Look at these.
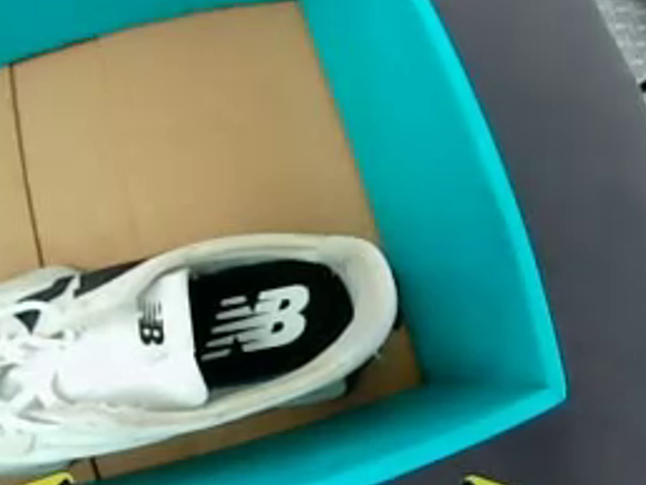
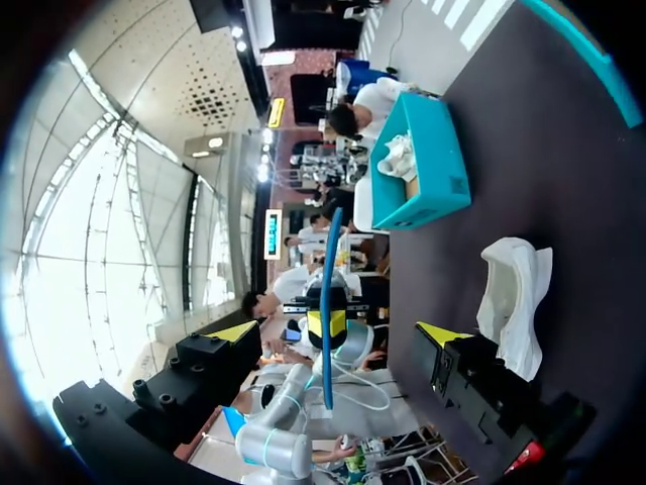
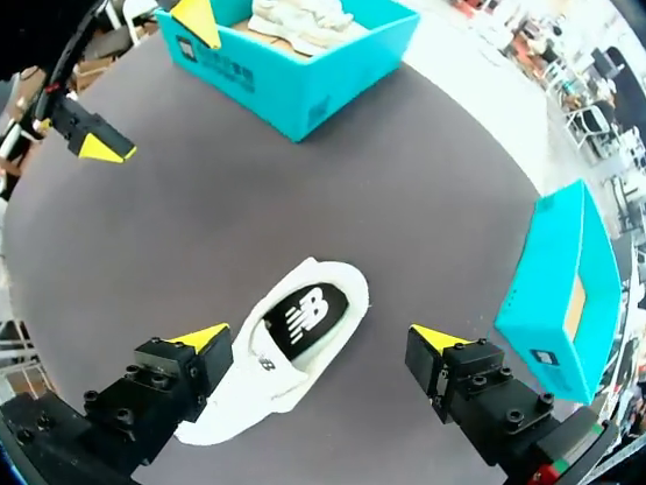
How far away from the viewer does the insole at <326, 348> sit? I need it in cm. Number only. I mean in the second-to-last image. 21.9
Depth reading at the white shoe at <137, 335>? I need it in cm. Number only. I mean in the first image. 19.5
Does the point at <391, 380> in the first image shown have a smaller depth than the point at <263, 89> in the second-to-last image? Yes.
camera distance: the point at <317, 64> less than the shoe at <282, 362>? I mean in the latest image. No.
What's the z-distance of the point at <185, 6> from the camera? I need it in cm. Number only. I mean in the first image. 33.3
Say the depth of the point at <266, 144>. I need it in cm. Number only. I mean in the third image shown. 31.6
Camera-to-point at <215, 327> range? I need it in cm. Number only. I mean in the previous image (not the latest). 540.5
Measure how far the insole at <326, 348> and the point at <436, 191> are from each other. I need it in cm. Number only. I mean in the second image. 35.7
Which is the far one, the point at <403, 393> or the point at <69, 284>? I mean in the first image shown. point at <403, 393>
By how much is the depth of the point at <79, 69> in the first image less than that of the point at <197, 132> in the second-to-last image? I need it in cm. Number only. 440.5
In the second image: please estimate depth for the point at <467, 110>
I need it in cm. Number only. 35.4
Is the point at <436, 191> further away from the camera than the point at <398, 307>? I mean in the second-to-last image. No.
